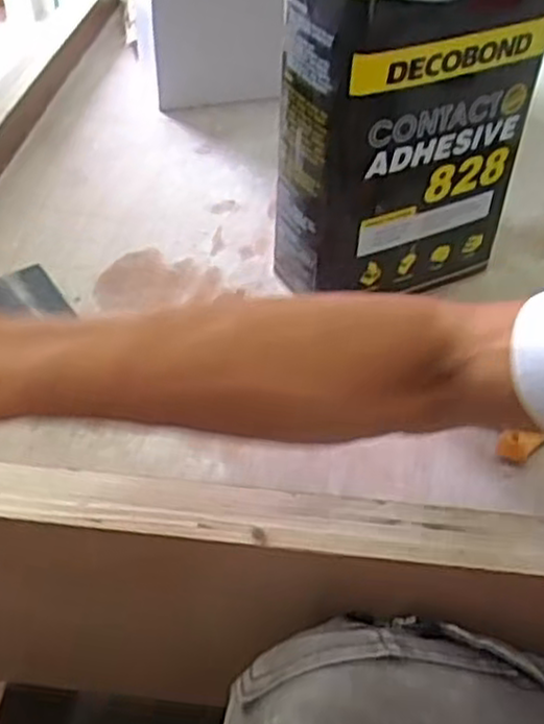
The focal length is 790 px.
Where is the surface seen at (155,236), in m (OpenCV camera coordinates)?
(-0.098, -0.106, 0.658)

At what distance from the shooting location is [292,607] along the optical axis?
1.446ft

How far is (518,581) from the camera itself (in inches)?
15.71

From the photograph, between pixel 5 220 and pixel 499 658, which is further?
pixel 5 220

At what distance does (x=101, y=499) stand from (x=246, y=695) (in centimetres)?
12.1

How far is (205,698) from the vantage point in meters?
0.54

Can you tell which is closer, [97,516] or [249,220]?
[97,516]

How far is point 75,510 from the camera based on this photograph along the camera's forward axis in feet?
1.35

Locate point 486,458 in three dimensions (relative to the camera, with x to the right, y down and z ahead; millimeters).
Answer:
(135, 61, 499)

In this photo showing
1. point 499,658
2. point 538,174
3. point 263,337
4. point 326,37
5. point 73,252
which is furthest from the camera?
point 538,174

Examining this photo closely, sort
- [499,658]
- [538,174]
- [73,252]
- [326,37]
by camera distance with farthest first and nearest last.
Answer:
1. [538,174]
2. [73,252]
3. [326,37]
4. [499,658]

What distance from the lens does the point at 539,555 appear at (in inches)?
15.89

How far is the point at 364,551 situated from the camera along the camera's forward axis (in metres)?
0.40

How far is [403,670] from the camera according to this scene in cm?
35.9

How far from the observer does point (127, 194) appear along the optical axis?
685 millimetres

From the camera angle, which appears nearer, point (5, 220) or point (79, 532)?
point (79, 532)

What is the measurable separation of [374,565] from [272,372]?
129mm

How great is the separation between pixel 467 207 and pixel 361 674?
13.79 inches

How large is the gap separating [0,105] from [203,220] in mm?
227

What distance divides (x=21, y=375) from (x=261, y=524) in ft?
0.56

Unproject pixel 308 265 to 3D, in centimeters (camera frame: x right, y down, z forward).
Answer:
(2.6, -7.0, 56.2)

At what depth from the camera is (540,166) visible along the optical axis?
2.579ft

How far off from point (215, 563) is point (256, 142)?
0.51 m
